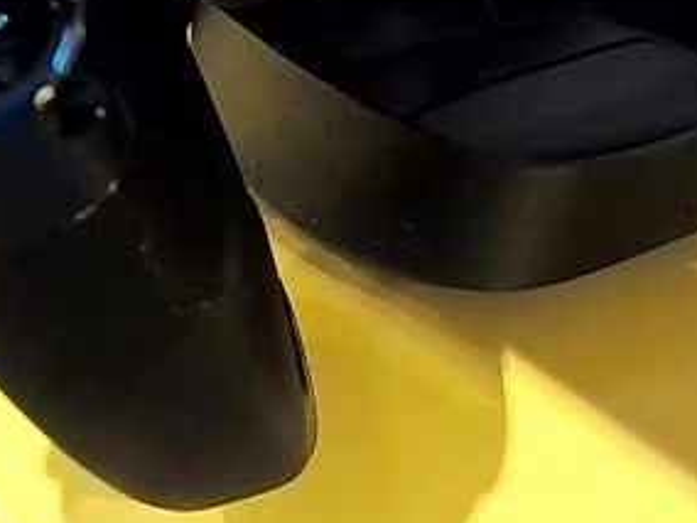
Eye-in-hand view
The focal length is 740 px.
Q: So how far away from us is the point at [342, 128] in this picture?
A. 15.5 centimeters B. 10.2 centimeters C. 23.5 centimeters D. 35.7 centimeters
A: A
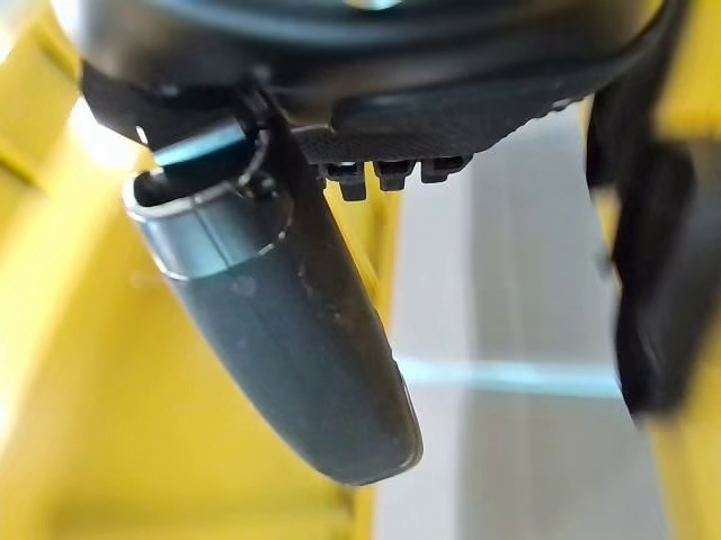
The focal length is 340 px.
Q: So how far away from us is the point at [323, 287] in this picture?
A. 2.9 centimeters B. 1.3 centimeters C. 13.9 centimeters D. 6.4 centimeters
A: D
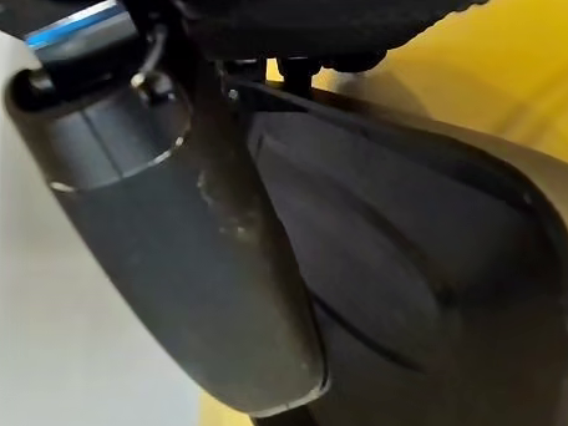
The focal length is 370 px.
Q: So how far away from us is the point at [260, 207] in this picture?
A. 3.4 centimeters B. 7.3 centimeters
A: B
